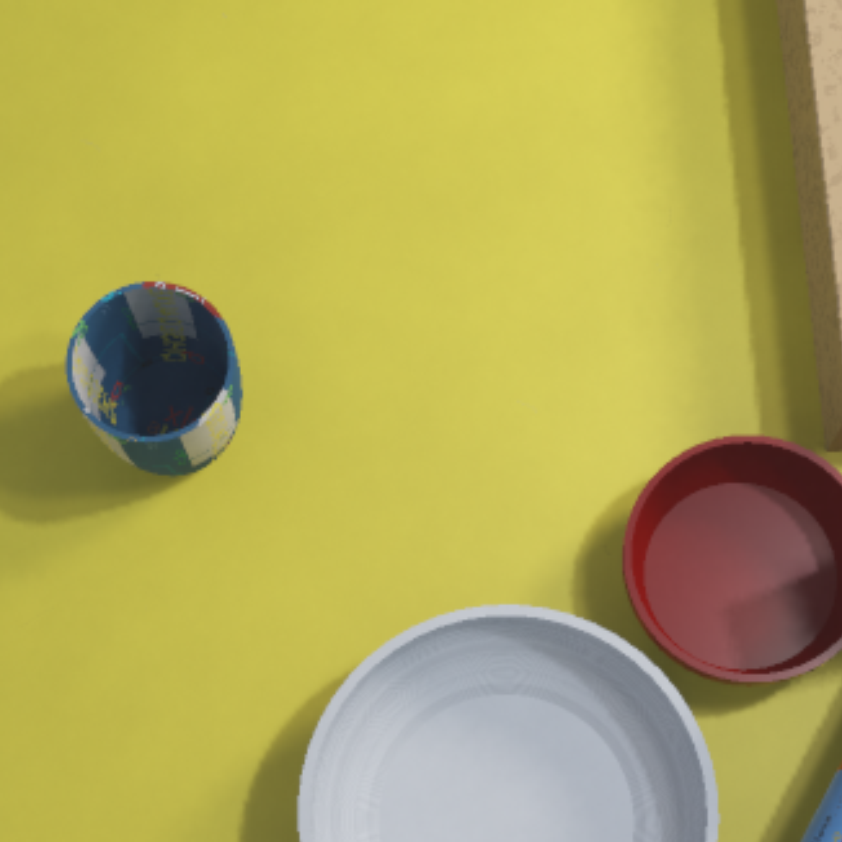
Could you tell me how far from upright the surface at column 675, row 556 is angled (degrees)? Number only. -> 90
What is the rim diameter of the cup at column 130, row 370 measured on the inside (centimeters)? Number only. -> 5.6
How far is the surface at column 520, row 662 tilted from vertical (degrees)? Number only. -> 52
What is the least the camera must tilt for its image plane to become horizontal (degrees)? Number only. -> 18
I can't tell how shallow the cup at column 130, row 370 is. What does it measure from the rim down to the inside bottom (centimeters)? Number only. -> 6.2
